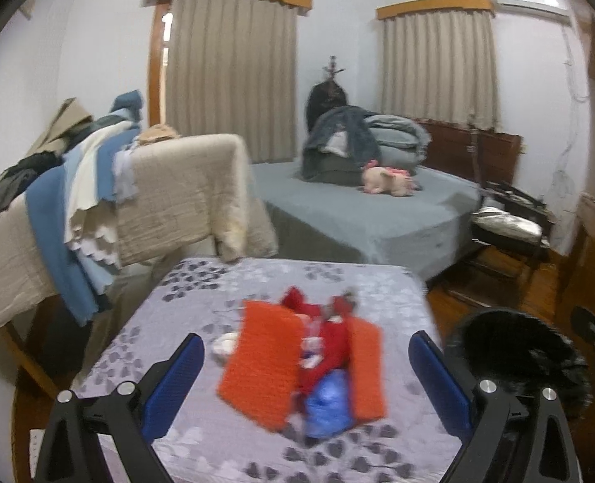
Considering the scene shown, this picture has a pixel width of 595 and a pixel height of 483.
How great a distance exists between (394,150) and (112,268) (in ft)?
5.090

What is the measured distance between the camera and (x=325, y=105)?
2633mm

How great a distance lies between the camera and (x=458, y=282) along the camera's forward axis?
130.9 cm

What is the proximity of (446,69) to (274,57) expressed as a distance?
6.004 feet

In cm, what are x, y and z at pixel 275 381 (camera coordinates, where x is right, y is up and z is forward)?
(-2.6, -15.8, 25.7)

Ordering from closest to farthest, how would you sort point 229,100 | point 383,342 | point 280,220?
1. point 383,342
2. point 280,220
3. point 229,100

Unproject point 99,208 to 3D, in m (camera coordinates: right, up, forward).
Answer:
(-0.414, 0.078, 0.406)

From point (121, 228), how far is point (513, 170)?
8.803 ft

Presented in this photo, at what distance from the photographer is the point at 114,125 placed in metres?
0.526

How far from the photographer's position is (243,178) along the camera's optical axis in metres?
0.613

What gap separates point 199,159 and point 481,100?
2553 mm

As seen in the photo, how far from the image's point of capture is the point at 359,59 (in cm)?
275.7

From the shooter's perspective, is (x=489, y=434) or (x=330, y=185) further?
(x=330, y=185)

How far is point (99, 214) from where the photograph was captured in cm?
41.1

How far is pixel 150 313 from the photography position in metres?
0.430

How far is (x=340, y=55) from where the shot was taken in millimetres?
2654

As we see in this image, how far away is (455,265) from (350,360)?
1.581 meters

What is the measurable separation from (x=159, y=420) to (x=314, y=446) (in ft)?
0.795

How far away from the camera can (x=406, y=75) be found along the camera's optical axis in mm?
2246

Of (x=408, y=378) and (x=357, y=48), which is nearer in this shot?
(x=408, y=378)

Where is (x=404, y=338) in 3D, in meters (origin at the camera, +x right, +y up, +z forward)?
(0.176, -0.157, 0.369)

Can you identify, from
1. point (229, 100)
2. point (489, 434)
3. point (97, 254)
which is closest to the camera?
point (489, 434)

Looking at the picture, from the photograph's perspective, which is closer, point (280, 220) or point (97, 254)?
point (97, 254)
